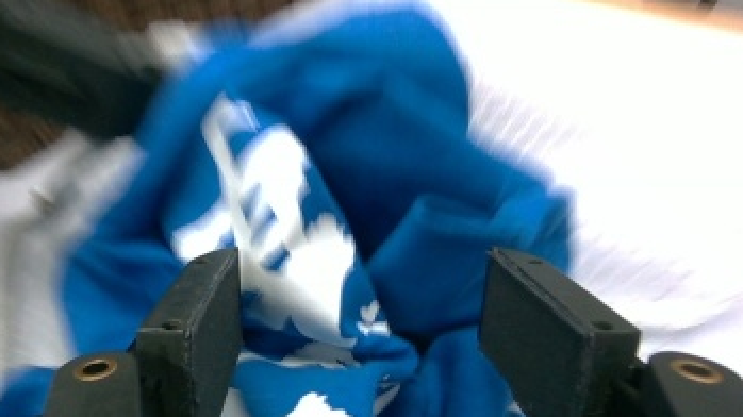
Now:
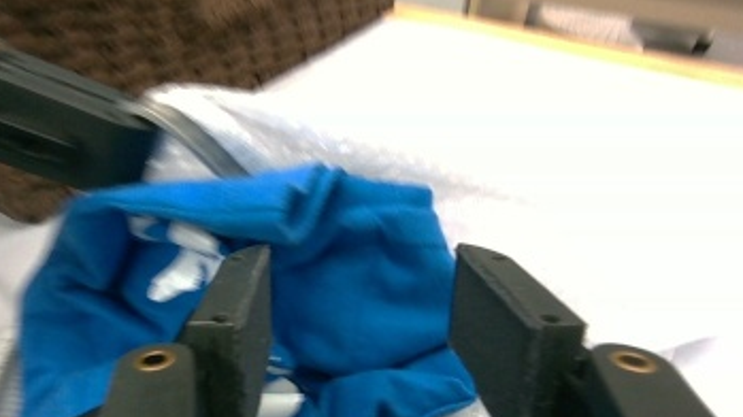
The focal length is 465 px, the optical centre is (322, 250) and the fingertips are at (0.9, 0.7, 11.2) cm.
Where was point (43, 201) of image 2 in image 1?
[13, 147]
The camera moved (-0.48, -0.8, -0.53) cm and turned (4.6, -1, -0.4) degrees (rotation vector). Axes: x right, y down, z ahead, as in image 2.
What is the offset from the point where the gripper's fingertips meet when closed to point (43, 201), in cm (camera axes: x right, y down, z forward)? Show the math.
In image 1: (13, 147)
Lens distortion: small
Without the rotation = (13, 147) rotated by (-4.6, 1, 0.4) degrees = (29, 184)
Shift in y = 184 - 201 = -17 px
Pixels from centre = 184 - 250 = -66 px
Depth = (focal length * move down - pixels from centre * move ahead) / shift = (465 * (-0.8) - (-66) * (-0.53)) / (-17) = (-372 - 34.98) / (-17) = -406.98 / (-17) = 23.9 cm
Right of the camera ≈ -14.5 cm
Down from the camera ≈ -2.6 cm
From the fingertips = (right, down, depth) - fingertips = (-14.5, -2.6, 23.9) - (0.9, 0.7, 11.2) = (-15.4, -3.3, 12.7) cm
Between the fingers? no
